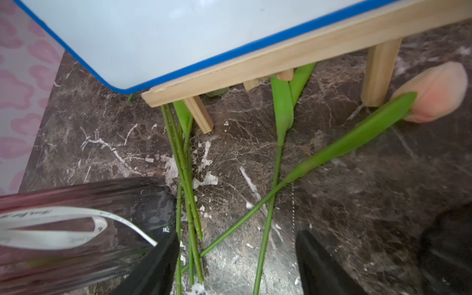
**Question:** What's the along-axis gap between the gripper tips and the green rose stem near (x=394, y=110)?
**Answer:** Around 6.5 centimeters to go.

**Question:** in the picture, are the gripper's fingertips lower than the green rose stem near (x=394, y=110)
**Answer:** Yes.

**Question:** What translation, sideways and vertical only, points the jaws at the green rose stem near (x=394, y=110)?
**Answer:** The offset is 12.3 centimeters right and 5.6 centimeters up.

